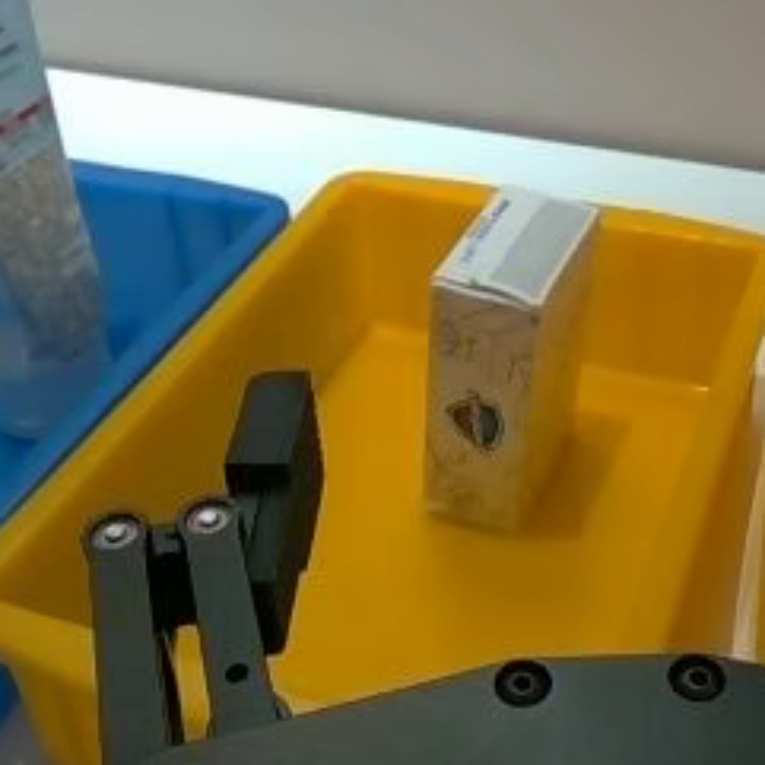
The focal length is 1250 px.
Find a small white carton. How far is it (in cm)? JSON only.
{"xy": [512, 277], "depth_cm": 36.5}
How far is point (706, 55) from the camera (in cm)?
57.9
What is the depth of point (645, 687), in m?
0.118
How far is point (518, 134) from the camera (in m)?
0.646
